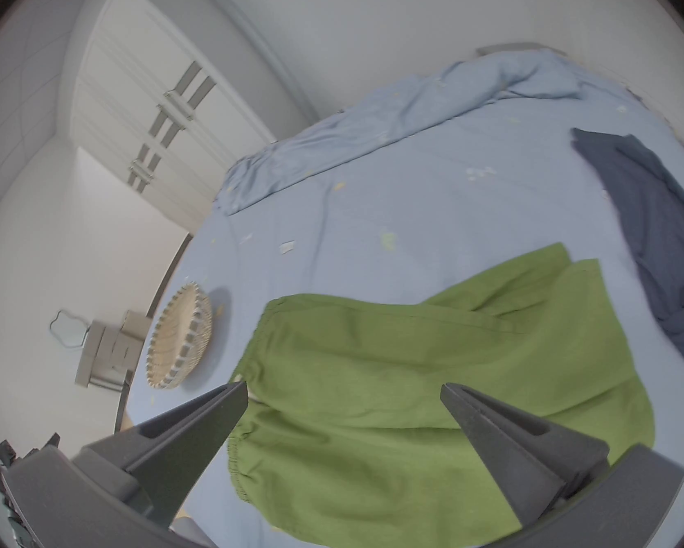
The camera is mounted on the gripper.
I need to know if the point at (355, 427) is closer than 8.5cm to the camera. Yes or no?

no

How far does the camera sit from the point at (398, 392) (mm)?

156mm

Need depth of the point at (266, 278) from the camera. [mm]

438mm

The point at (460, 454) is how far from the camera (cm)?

13.2cm

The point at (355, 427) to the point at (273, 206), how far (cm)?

61.0cm

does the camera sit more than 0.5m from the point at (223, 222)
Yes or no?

yes

